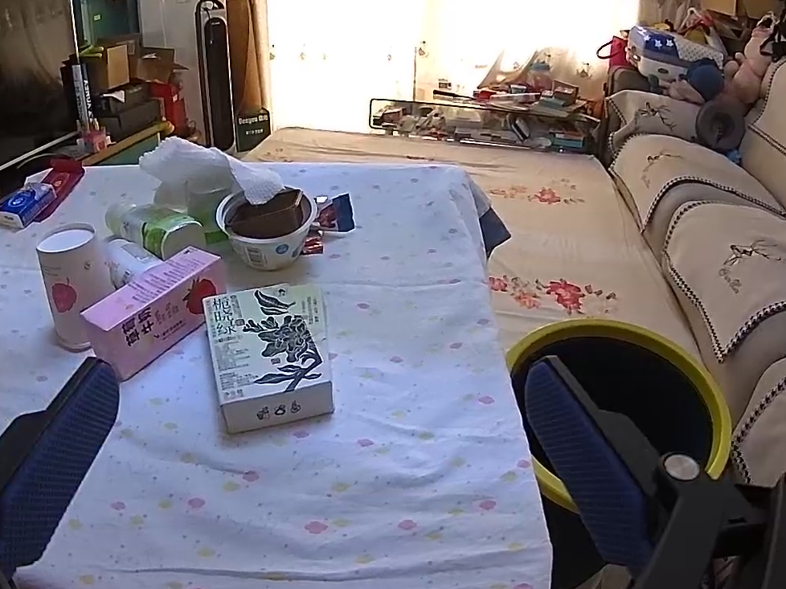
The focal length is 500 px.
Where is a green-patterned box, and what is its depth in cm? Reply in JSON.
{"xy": [270, 359], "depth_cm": 31.5}
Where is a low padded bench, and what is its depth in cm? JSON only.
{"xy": [543, 214], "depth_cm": 171.4}
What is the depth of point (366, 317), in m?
0.398
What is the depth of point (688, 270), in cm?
105.7
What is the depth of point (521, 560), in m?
0.201
